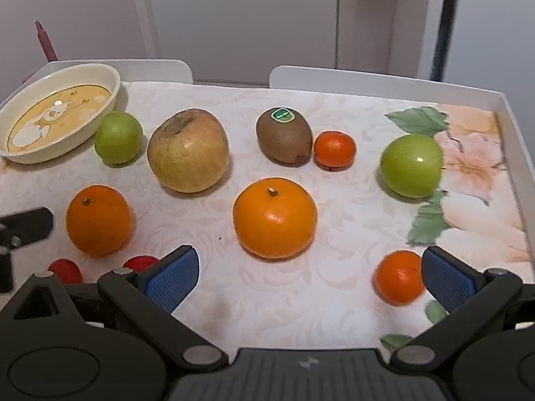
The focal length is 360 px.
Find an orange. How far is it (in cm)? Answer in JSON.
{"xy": [274, 214], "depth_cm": 24.4}
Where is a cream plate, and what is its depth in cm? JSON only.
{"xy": [54, 113], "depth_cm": 40.9}
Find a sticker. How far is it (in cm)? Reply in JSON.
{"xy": [282, 115], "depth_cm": 33.6}
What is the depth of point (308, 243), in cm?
25.6
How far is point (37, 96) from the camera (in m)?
0.424
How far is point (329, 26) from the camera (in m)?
1.234
